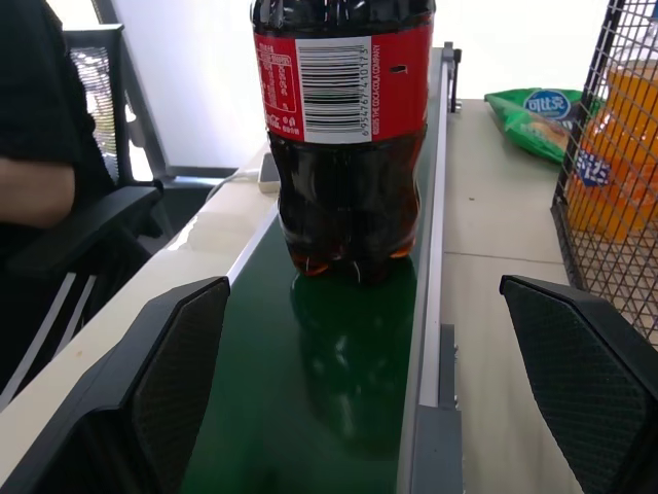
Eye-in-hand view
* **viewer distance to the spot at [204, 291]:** 8.7 centimetres.
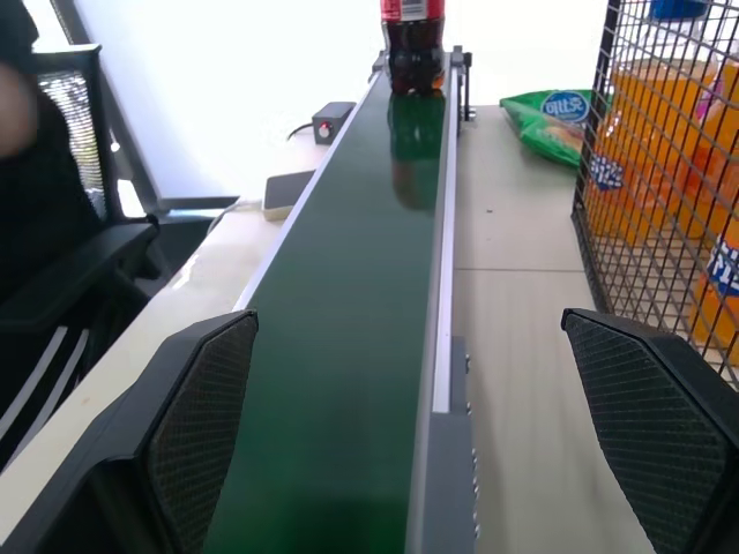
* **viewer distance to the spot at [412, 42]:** 41.0 centimetres.
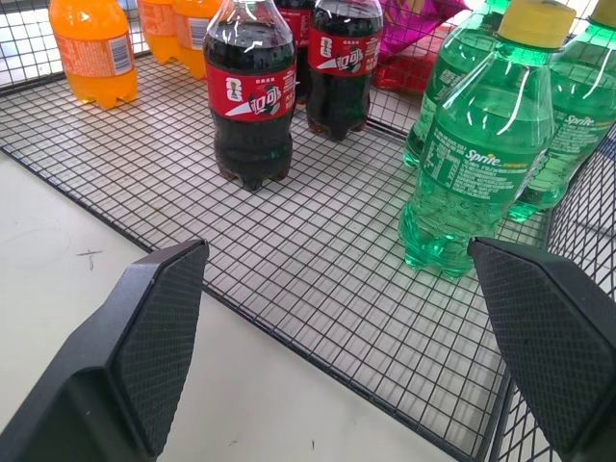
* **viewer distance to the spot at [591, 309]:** 6.4 centimetres.
